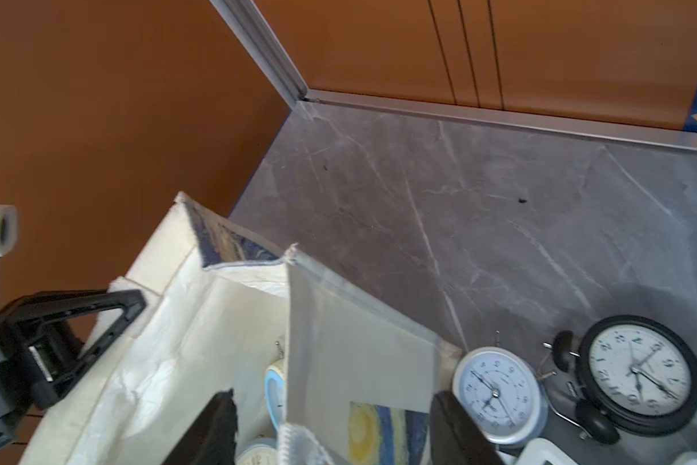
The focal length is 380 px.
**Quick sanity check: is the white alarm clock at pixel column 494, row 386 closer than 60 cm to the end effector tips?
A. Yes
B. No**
A

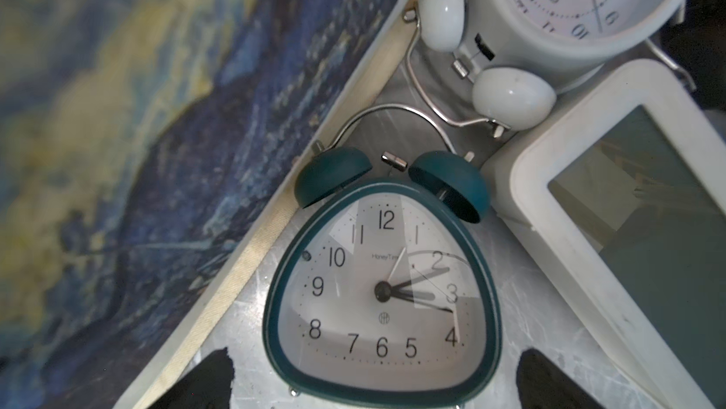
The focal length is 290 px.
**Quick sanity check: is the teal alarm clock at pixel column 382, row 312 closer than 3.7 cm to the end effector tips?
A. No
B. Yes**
B

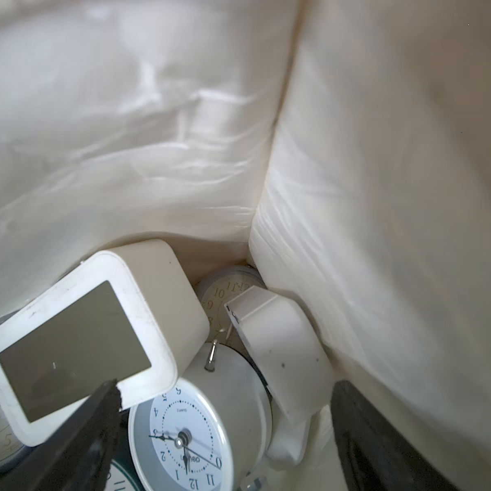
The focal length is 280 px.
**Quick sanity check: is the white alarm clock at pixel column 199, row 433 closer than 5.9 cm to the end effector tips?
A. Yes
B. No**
B

